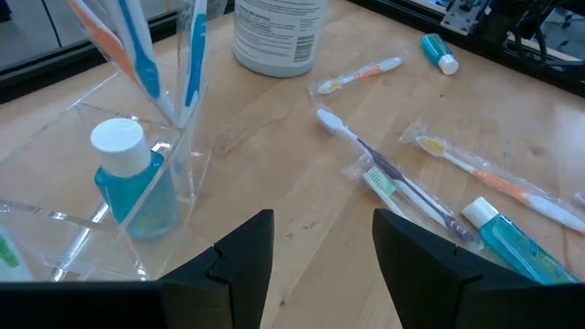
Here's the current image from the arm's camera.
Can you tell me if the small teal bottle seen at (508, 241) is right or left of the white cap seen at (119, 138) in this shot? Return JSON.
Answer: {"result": "right"}
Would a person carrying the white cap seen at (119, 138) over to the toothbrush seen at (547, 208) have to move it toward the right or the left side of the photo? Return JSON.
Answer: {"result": "right"}
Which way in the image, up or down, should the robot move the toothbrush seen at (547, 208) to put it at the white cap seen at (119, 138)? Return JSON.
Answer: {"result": "up"}
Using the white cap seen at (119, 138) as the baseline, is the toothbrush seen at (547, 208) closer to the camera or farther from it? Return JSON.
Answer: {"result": "farther"}
